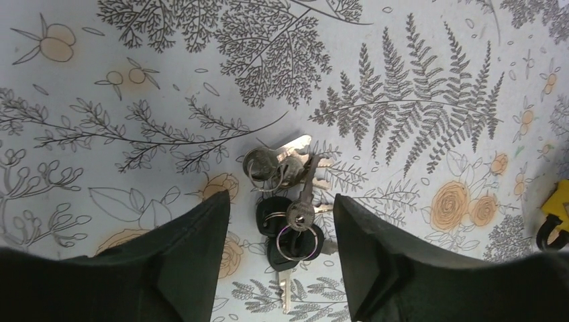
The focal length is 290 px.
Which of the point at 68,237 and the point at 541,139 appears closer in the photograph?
the point at 68,237

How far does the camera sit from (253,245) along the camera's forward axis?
167 millimetres

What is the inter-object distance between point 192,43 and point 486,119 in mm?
211

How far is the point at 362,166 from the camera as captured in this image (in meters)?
0.183

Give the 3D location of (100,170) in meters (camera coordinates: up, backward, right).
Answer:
(-0.003, -0.132, -0.085)

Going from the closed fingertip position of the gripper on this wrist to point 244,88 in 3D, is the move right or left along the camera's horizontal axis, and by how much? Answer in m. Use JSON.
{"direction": "left", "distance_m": 0.019}

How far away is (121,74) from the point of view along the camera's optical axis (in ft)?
0.416

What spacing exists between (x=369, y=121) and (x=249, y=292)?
12.7 centimetres

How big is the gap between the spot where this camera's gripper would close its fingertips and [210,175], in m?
0.039

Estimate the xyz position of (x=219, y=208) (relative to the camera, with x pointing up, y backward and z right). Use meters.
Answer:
(-0.019, -0.125, -0.029)

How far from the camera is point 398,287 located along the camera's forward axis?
6.5 cm

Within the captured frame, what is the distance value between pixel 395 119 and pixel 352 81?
4.0 cm

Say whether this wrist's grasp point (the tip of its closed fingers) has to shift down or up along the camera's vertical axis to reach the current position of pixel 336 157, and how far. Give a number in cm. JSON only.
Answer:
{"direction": "up", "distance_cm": 2.3}

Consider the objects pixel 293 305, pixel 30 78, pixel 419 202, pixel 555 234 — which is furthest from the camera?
pixel 555 234

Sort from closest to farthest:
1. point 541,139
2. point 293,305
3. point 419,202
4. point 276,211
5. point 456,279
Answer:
point 456,279 < point 276,211 < point 293,305 < point 419,202 < point 541,139

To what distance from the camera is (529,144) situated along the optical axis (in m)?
0.237

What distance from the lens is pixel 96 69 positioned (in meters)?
0.123

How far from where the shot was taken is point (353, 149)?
17.8 cm

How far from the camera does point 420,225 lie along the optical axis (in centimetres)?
21.2

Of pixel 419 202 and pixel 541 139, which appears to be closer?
pixel 419 202

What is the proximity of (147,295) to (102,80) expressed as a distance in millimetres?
104

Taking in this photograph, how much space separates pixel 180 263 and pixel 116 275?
32mm

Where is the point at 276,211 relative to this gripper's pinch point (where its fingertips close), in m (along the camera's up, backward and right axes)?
(-0.008, -0.010, -0.003)

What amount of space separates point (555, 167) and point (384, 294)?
0.286 meters

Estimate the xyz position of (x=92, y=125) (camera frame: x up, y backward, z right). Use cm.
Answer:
(1.7, -12.7, -8.6)

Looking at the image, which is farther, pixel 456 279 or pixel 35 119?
pixel 35 119

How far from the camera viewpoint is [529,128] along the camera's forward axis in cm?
23.4
